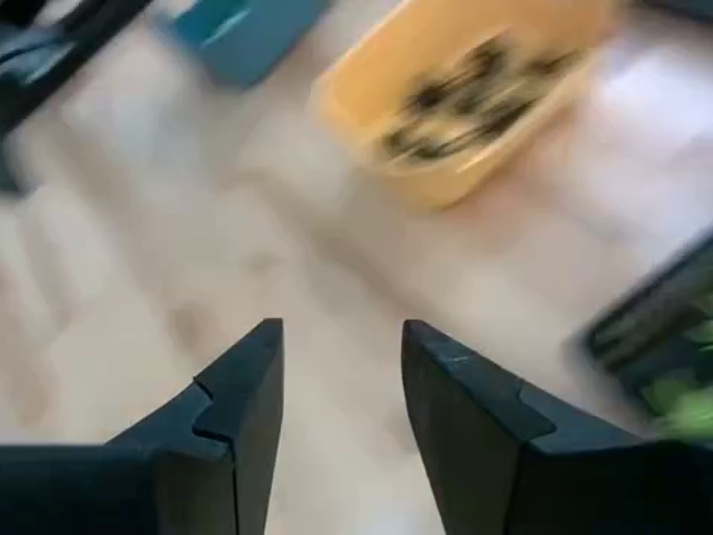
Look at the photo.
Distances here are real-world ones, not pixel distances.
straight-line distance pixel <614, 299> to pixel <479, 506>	20.4 centimeters
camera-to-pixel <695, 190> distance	25.8 centimeters
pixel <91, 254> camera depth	37.0 centimeters
